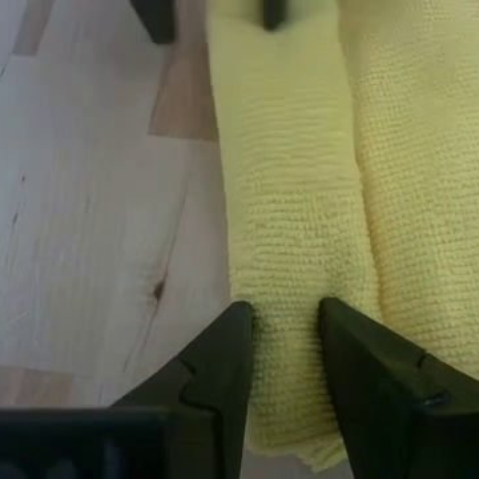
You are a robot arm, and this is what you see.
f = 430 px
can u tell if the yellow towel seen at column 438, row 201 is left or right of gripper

right

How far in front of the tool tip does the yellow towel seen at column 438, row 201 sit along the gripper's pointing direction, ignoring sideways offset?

around 0.3 in

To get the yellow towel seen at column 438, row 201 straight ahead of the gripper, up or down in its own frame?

up

